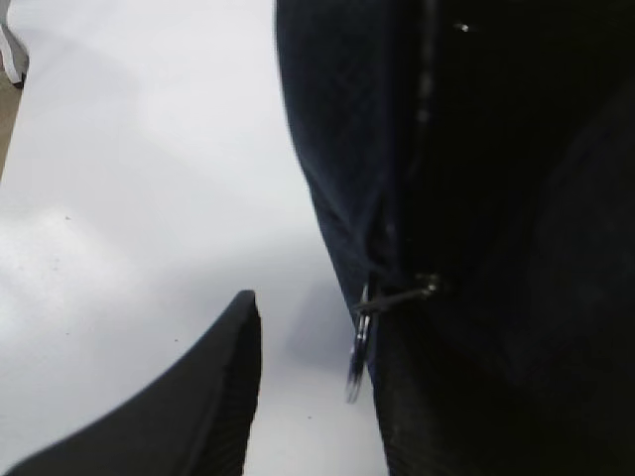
i need the depth for the spot at pixel [435, 423]
Answer in cm. Digits only.
6.7

Which sits closer to the camera, the spot at pixel [385, 305] or the spot at pixel [89, 101], in this frame?
spot at pixel [385, 305]

Of the spot at pixel [442, 443] and the spot at pixel [76, 420], is the latter farther from the camera? True or false?
true

The spot at pixel [76, 262] is how far from the camera? Answer in cm. Digits only.
22.3

What distance separates the spot at pixel [442, 443] from the spot at pixel [117, 238]? Answer in cm. Digits only.
19.9

Report the depth value at the spot at pixel [117, 238]. Answer in cm. Digits only.
22.8

